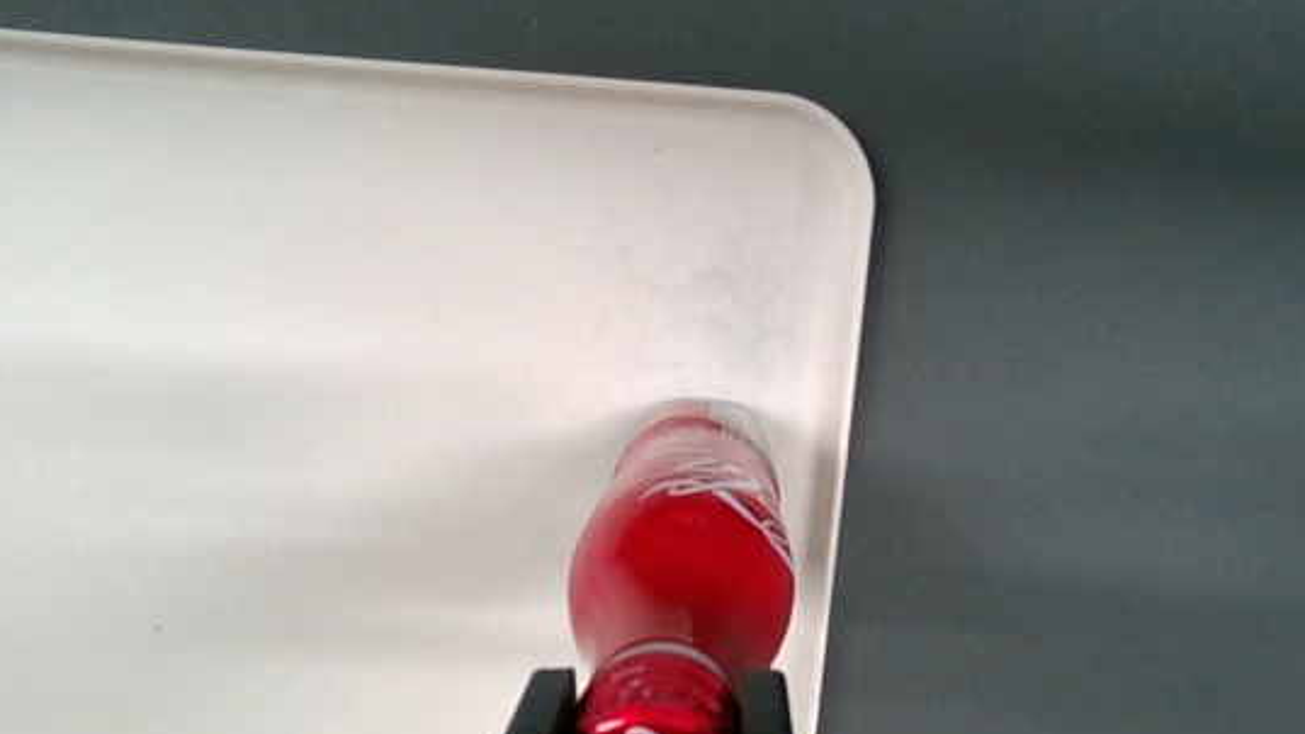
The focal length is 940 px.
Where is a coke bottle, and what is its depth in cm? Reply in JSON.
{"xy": [684, 569], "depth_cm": 17.9}
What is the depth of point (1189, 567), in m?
0.327
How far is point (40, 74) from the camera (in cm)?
31.0
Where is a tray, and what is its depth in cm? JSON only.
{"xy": [295, 341], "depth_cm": 32.2}
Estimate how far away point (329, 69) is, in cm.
30.8
